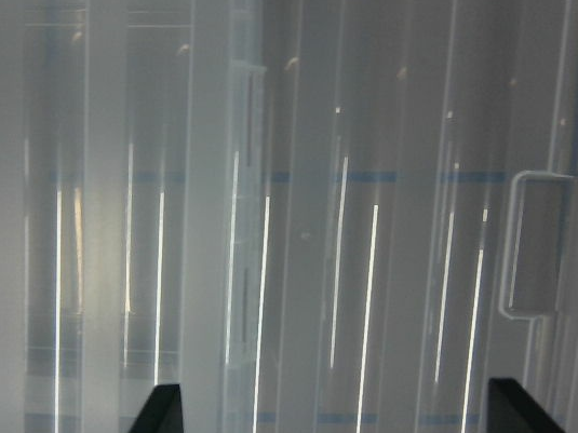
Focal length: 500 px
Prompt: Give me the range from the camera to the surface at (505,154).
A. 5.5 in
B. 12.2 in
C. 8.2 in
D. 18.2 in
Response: D

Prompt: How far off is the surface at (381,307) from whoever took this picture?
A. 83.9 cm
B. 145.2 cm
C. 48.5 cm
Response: C

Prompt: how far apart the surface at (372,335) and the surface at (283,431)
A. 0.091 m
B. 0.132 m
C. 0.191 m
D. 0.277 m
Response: B

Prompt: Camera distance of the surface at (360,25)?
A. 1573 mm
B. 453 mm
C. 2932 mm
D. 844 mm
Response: B

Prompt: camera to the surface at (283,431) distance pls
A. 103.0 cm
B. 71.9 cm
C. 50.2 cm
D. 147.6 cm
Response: C

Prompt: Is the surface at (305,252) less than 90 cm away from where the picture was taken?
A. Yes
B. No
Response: A

